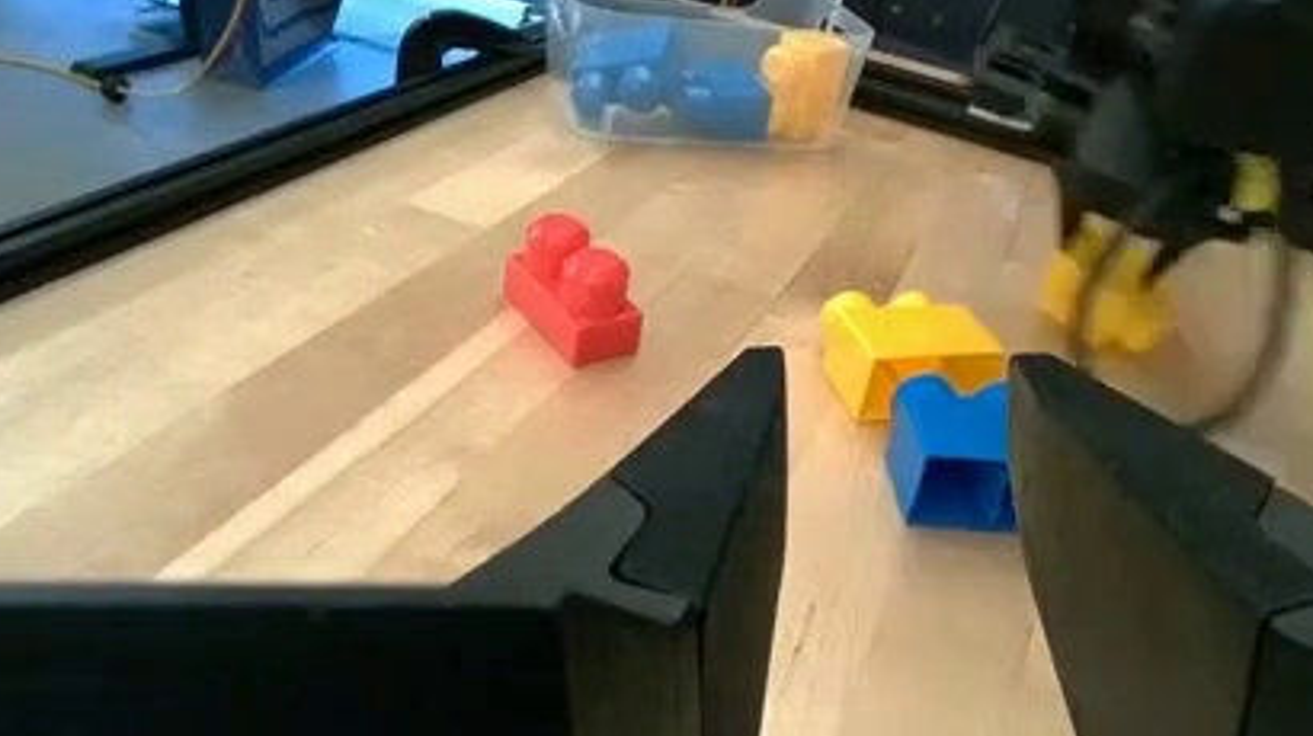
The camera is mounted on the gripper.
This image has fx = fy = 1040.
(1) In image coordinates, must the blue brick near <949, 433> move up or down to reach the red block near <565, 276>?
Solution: Up.
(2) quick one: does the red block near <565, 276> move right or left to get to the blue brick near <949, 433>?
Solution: Right.
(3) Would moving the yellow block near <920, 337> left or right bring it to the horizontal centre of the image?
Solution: Left.
